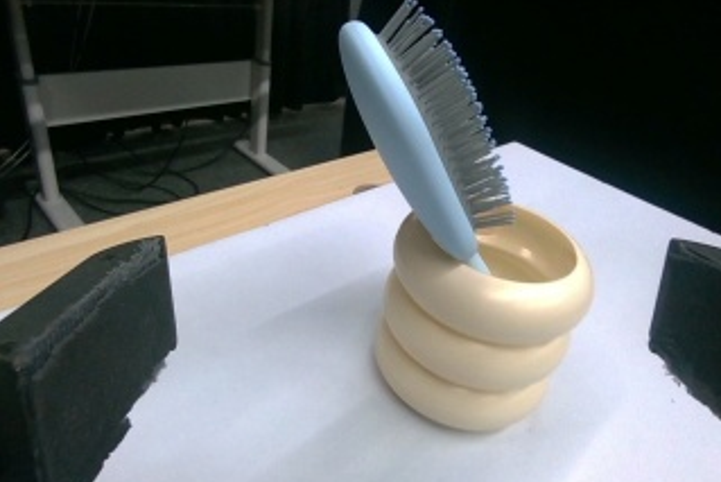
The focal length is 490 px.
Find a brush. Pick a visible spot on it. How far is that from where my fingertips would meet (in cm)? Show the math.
Where the fingertips would meet: pixel (410, 254), depth: about 11.4 cm
Brush: pixel (410, 84), depth: about 17.2 cm
Forward = object depth - fingertip depth = 17.2 - 11.4 = 5.8 cm
Right of the fingertips: about 0.5 cm
Down from the fingertips: about -5.5 cm
Total distance = sqrt(forward^2 + right^2 + down^2) = sqrt(5.8^2 + 0.5^2 + (-5.5)^2) = 8.0 cm
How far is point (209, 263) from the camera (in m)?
0.35
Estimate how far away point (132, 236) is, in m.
0.39
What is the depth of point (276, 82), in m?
2.25
